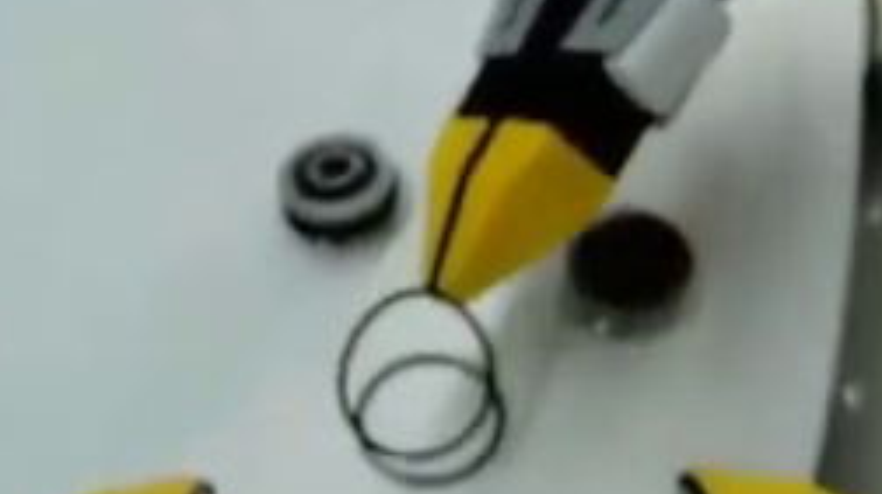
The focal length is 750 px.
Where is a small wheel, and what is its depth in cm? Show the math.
Pixel: (341, 187)
Edge pixels: (281, 190), (400, 190)
Apparent size = 400 − 281 = 119 px
Actual size ≈ 4.2 cm
Depth = focal length × actual size / apparent size = 750 × 4.2 / 119 = 26.5 cm
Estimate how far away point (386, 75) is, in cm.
33.3
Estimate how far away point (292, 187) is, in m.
0.259
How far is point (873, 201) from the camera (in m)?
0.301
